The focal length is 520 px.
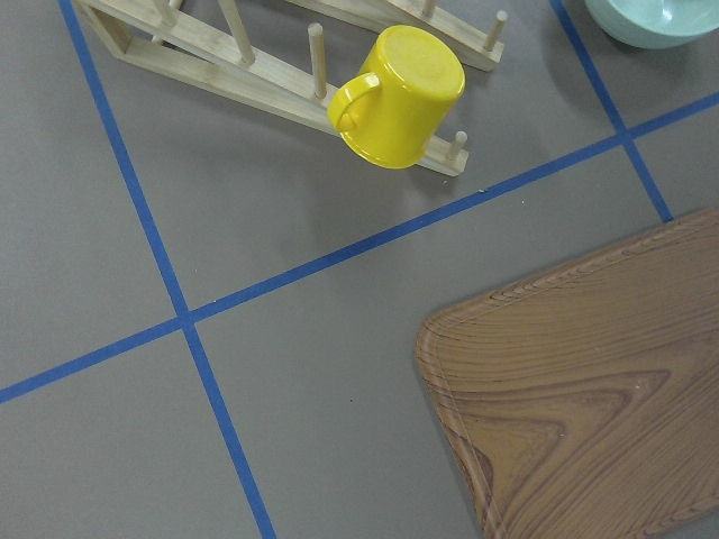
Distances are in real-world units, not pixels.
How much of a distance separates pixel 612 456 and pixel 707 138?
0.282 m

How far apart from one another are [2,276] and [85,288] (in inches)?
2.59

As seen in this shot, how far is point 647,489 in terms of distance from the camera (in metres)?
0.393

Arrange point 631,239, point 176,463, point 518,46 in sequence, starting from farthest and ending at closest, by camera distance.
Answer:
point 518,46 → point 631,239 → point 176,463

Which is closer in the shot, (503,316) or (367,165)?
(503,316)

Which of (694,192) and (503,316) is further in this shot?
(694,192)

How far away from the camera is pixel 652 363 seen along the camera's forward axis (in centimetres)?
40.5

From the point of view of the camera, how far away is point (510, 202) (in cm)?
43.2

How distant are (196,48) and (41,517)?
0.361m

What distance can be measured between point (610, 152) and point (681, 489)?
0.273m

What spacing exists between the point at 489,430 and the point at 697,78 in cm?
35.6

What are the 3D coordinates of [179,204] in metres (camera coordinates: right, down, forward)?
(-0.146, -0.054, 0.421)

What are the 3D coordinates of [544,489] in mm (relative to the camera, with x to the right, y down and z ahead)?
(138, 163, 390)

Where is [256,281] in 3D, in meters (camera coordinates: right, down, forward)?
(-0.082, 0.008, 0.415)

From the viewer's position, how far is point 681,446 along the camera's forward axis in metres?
0.398

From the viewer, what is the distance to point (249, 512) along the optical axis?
391mm

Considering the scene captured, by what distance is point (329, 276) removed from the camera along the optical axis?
0.418 metres

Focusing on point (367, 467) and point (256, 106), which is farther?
point (256, 106)

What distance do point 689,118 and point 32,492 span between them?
610 mm

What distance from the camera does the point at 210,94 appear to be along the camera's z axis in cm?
43.5

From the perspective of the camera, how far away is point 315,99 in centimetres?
38.3

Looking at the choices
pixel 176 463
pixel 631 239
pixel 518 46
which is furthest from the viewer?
pixel 518 46

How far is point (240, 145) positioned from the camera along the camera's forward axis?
0.430 m
